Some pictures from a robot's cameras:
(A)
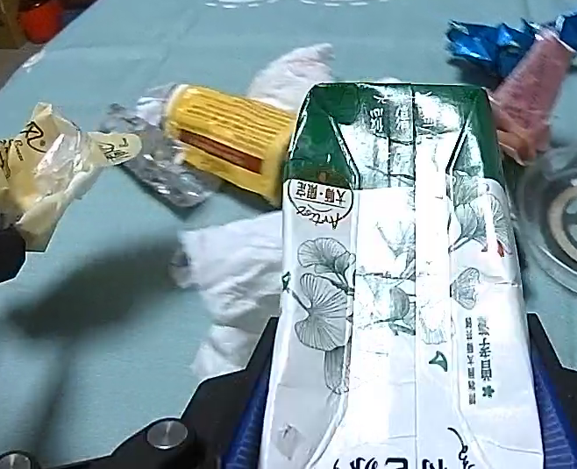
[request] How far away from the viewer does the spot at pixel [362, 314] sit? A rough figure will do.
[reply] around 10 cm
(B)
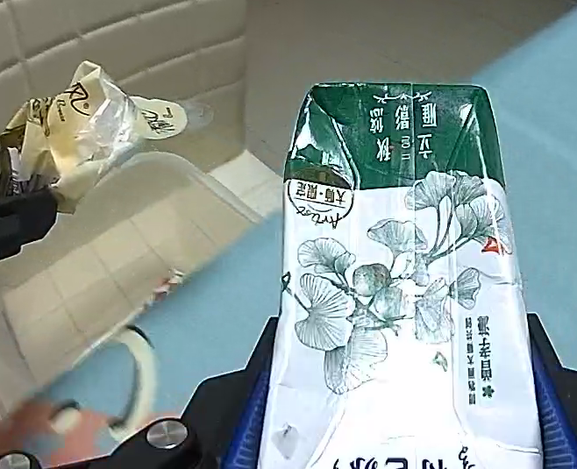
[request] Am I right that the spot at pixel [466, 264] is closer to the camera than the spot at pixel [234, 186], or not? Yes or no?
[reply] yes
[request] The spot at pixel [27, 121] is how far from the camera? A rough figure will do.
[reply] around 17 cm
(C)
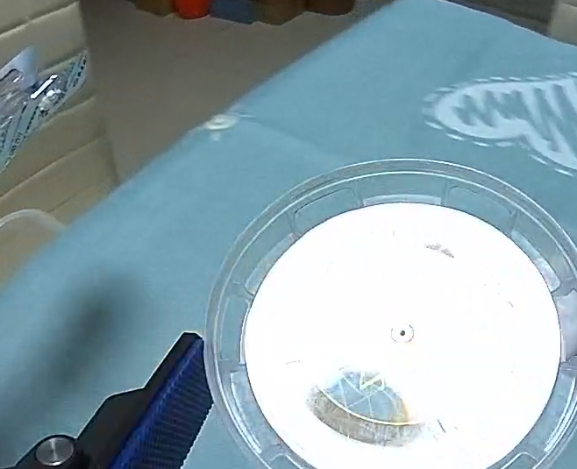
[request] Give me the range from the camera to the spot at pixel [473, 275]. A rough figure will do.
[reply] around 12 cm
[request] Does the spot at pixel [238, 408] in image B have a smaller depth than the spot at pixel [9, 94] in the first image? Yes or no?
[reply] yes
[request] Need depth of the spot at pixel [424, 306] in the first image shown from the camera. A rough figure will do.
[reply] around 10 cm
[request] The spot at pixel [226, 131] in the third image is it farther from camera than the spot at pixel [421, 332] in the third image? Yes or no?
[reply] yes
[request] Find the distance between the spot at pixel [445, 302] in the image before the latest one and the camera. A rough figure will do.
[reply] around 10 cm
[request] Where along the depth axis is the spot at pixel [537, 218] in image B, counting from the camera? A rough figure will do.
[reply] around 26 cm
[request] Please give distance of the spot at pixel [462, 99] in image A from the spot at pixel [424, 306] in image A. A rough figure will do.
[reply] around 5 cm
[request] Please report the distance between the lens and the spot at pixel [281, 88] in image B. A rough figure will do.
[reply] around 160 cm
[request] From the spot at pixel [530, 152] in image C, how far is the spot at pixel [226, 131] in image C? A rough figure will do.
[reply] around 22 cm
